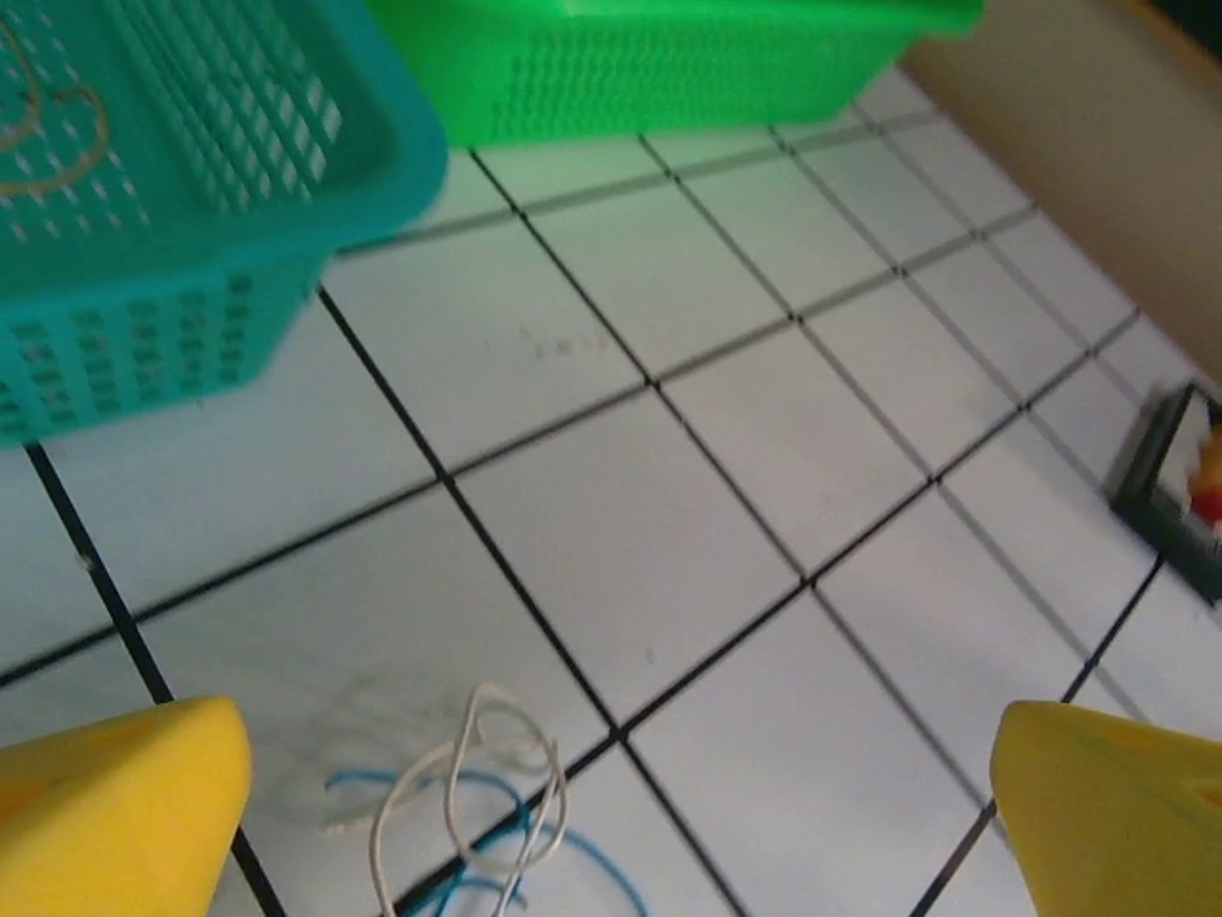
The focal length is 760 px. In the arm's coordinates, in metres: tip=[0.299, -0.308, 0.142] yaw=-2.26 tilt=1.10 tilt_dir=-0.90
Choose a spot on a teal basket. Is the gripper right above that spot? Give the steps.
Teal basket: at (197, 148)
Going straight down, the gripper lands at: (424, 860)
Offset right in the image ~ -0.112 m
Offset up in the image ~ 0.205 m
Image right, in the arm's axes = (cos(yaw), sin(yaw)) = (cos(-2.26), sin(-2.26)) = (-0.636, -0.772)
Image up, in the arm's axes = (-sin(yaw), cos(yaw)) = (0.772, -0.636)
Move = offset right * image right + offset up * image up = -0.112 * (-0.636, -0.772) + 0.205 * (0.772, -0.636) = (0.229, -0.044) m
Target = tip + move = (0.299, -0.308) + (0.229, -0.044) = (0.528, -0.352) m
Distance to move = sqrt(0.229**2 + (-0.044)**2) = 0.233 m
Lined up (within 0.02 m)? 0.233 >= 0.02, so no
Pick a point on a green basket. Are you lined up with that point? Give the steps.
Green basket: at (510, 71)
Going straight down, the gripper lands at: (424, 860)
Offset right in the image ~ -0.016 m, after correcting for the viewing angle (in raw pixels, the point is right of the landing spot)
Offset up in the image ~ 0.267 m
Image right, in the arm's axes = (cos(yaw), sin(yaw)) = (cos(-2.26), sin(-2.26)) = (-0.636, -0.772)
Image up, in the arm's axes = (-sin(yaw), cos(yaw)) = (0.772, -0.636)
Move = offset right * image right + offset up * image up = -0.016 * (-0.636, -0.772) + 0.267 * (0.772, -0.636) = (0.216, -0.157) m
Target = tip + move = (0.299, -0.308) + (0.216, -0.157) = (0.515, -0.465) m
Distance to move = sqrt(0.216**2 + (-0.157)**2) = 0.267 m
Lined up (within 0.02 m)? 0.267 >= 0.02, so no
